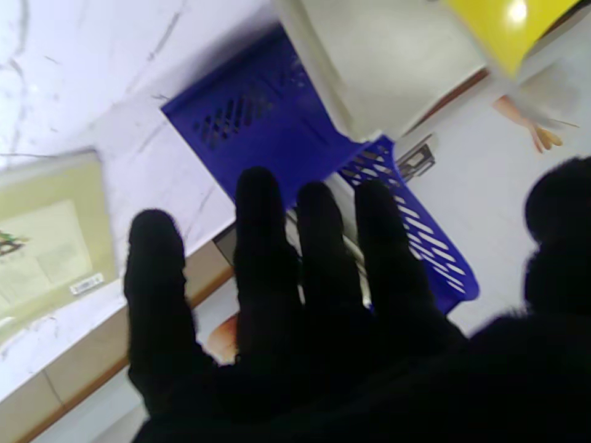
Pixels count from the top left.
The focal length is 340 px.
the spot at 131,137 or the spot at 174,340 farther away ... The spot at 131,137.
the spot at 14,192/the spot at 62,70 closer to camera ... The spot at 62,70.
depth reading for the spot at 278,111 ... 24.5cm.
sensor-to-spot at 83,119 distance ... 22.3cm.
